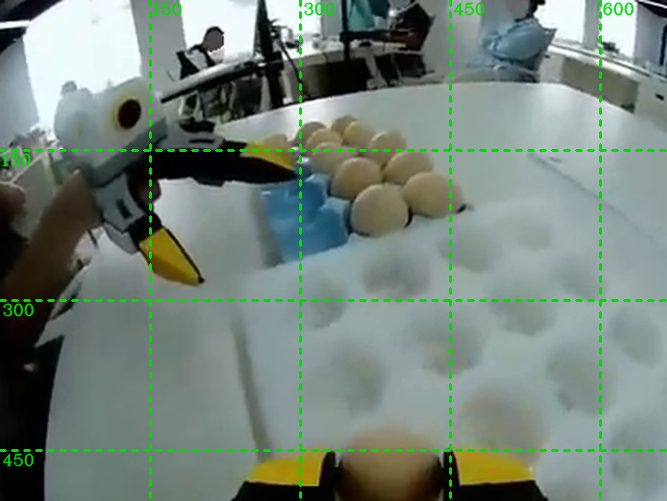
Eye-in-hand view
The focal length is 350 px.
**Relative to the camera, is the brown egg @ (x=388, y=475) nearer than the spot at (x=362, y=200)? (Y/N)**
Y

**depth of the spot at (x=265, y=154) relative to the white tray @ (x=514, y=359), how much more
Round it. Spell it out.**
twelve centimetres

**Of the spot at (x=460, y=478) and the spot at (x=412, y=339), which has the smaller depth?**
the spot at (x=460, y=478)

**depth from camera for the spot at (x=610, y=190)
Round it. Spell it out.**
thirty-one centimetres

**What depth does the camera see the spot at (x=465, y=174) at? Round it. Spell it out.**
thirty-six centimetres

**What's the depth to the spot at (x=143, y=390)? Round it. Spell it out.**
twenty centimetres

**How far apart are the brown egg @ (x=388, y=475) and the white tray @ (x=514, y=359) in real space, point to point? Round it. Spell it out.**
nine centimetres

